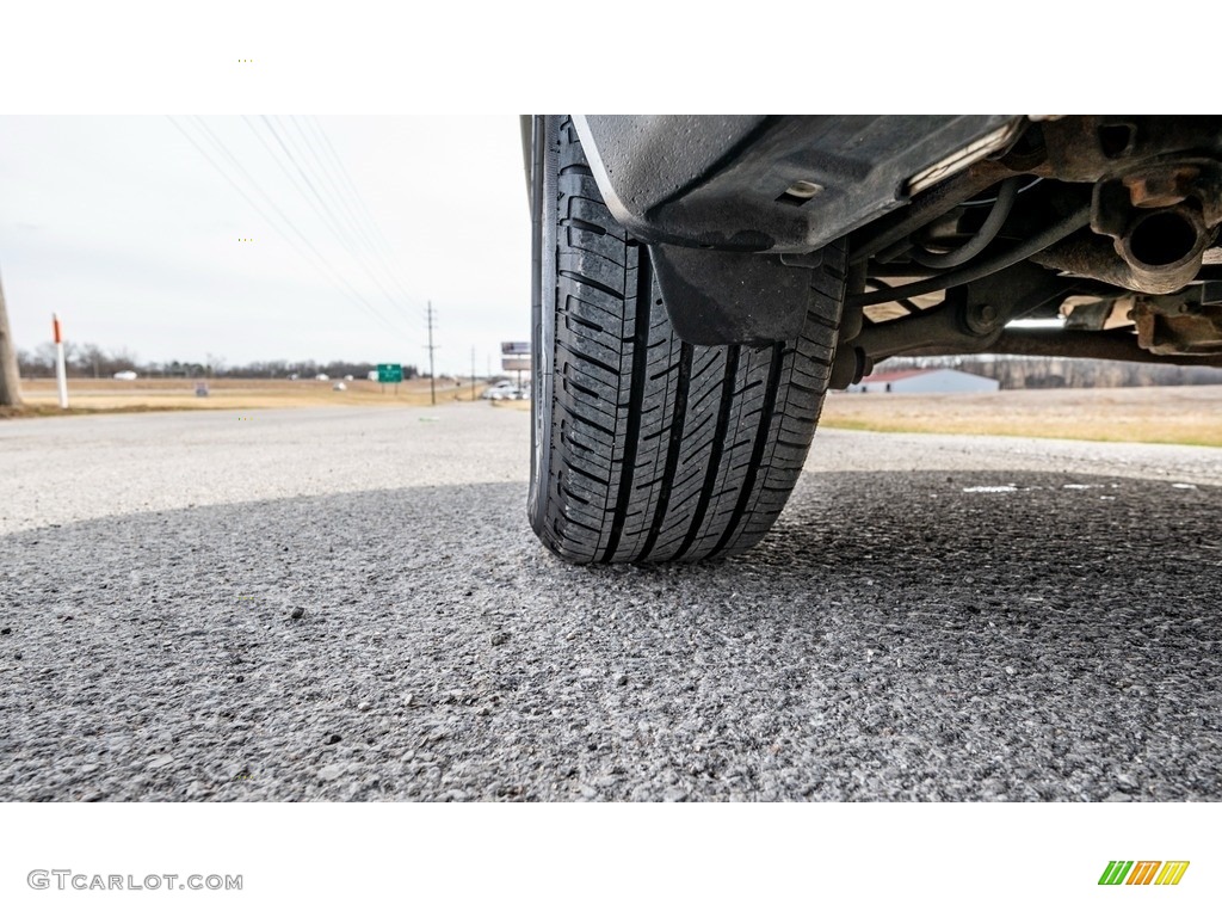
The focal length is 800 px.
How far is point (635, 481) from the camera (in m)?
0.65
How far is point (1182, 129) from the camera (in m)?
0.40
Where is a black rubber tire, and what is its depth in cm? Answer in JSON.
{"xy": [654, 392], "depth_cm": 60.9}
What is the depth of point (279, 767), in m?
0.43
